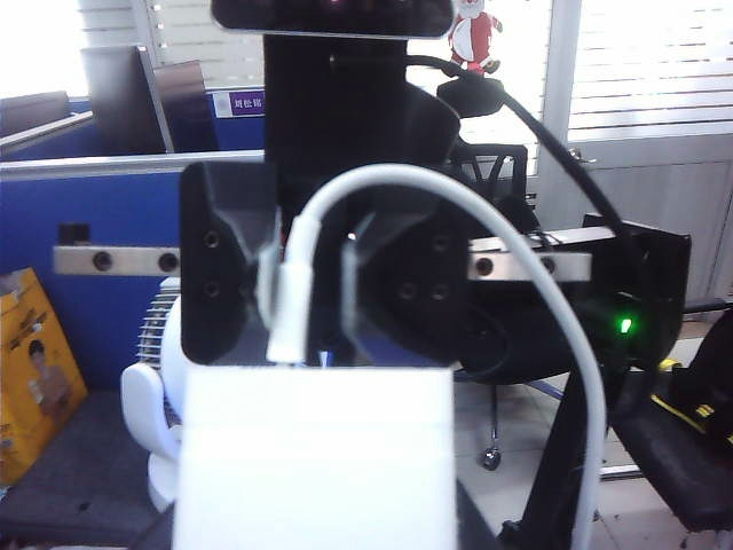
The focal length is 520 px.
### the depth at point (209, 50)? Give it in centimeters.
179.4

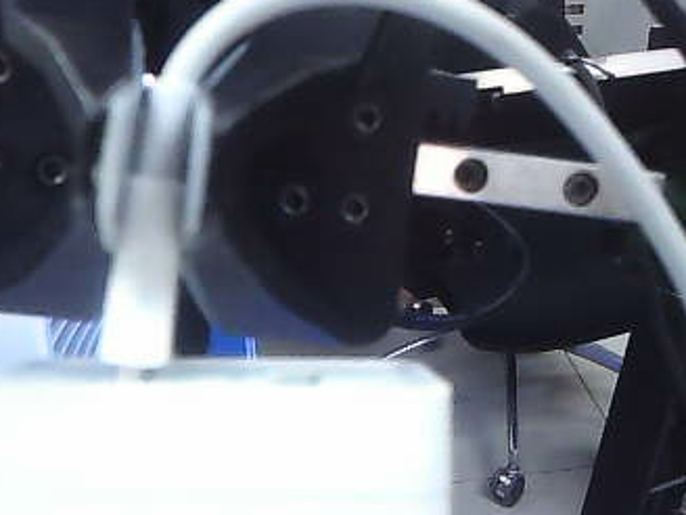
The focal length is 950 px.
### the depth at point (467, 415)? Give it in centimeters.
198.5

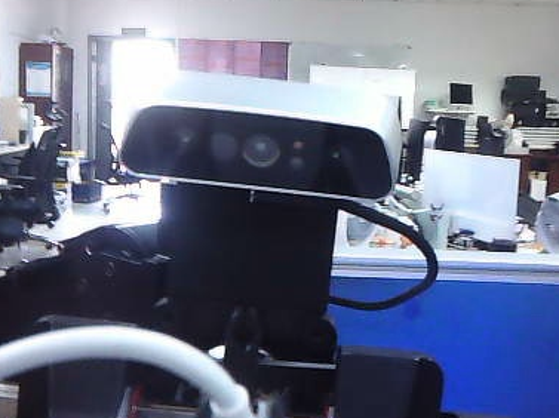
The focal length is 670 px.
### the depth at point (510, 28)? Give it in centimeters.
682.9

